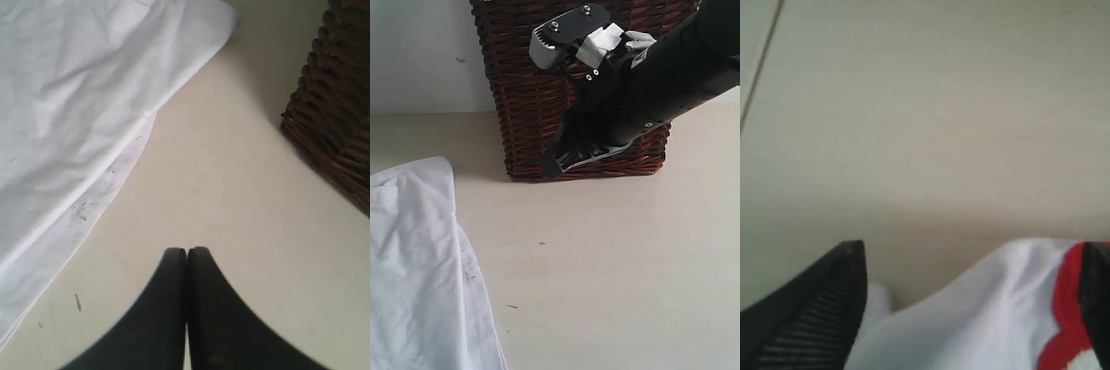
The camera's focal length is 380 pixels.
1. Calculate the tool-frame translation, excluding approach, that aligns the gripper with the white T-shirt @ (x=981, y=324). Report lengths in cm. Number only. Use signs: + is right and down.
(0.3, 6.8)
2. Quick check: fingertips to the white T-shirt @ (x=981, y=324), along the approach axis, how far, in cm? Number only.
5.0
